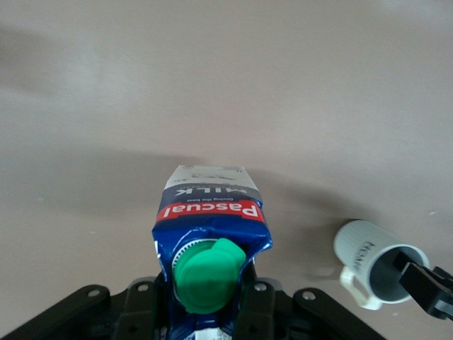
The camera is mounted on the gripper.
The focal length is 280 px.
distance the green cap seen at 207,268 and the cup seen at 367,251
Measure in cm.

30.5cm

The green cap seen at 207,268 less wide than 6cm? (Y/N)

Y.

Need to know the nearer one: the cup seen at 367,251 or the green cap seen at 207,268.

Should be the green cap.

